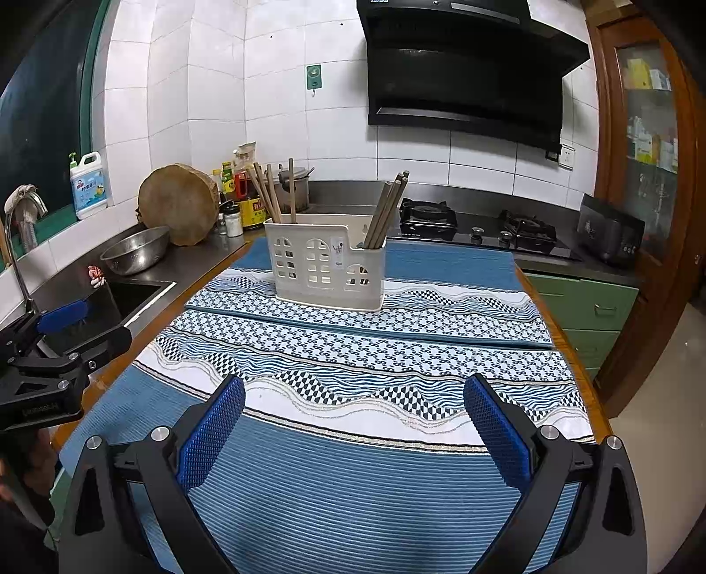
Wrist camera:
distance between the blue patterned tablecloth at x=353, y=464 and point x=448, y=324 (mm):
261
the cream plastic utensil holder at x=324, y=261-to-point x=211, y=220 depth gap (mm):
376
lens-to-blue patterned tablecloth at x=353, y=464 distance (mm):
231
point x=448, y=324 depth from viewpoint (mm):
405
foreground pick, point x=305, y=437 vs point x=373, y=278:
point x=305, y=437
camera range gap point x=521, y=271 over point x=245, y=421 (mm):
307
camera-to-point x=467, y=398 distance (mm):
101
